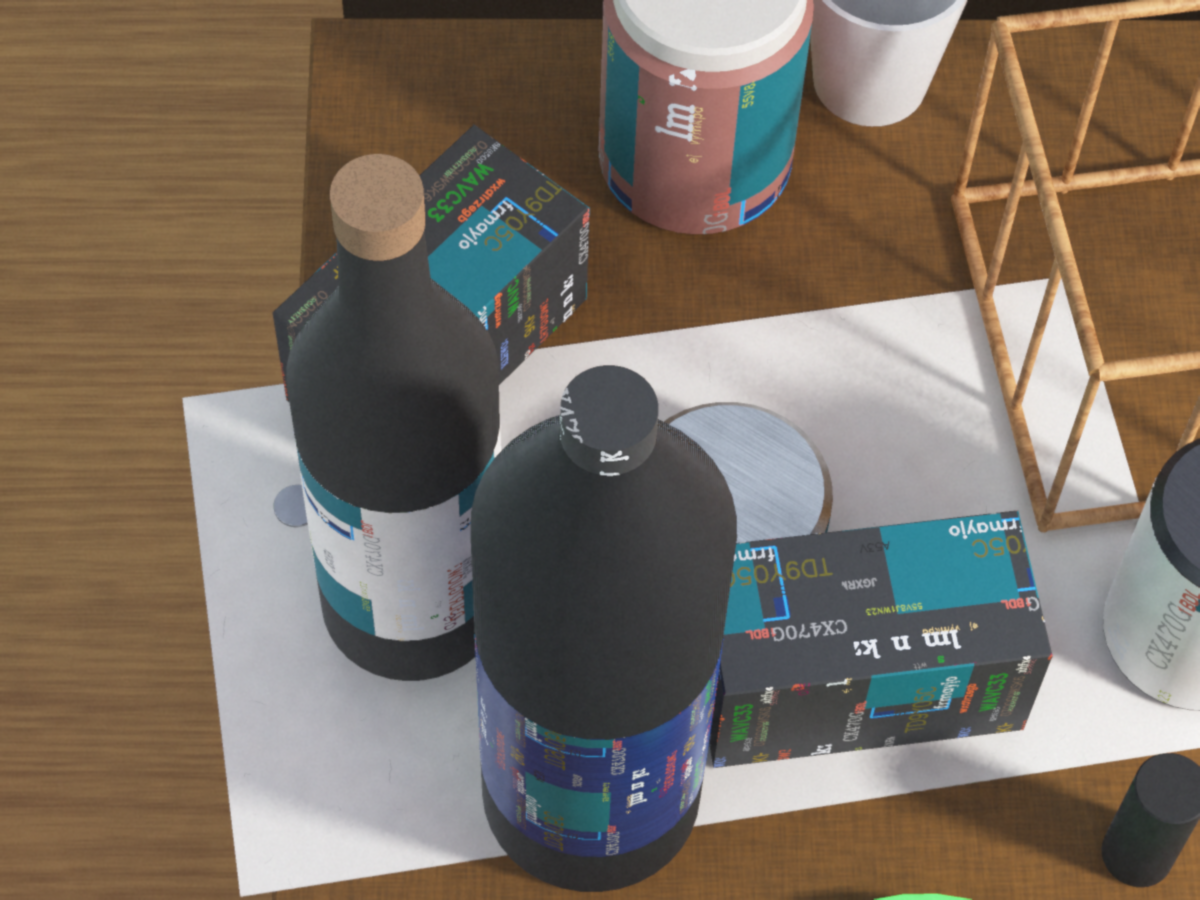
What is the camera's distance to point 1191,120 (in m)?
1.234

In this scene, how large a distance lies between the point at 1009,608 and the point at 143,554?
106.3 cm

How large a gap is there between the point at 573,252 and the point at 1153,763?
325mm

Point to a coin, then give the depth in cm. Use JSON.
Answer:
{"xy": [291, 506], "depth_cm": 118.4}

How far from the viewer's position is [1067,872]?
111.6 cm

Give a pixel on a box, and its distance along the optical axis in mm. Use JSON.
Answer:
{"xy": [878, 639], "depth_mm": 1080}

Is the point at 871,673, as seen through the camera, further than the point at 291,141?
No

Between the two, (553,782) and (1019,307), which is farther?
(1019,307)

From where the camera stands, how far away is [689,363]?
4.014ft

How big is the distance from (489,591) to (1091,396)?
29.1cm

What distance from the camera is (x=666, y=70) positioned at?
115.4cm

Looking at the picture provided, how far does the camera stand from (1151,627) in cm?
110.7

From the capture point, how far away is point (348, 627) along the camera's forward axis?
1.122 metres

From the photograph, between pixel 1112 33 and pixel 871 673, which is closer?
pixel 871 673

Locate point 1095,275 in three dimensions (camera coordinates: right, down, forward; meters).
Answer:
(0.221, -0.078, 1.250)

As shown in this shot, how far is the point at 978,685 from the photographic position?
3.591ft

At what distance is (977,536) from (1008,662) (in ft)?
0.177

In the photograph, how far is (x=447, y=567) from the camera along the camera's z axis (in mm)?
1066

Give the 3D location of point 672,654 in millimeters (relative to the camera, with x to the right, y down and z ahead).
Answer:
(24, 67, 924)
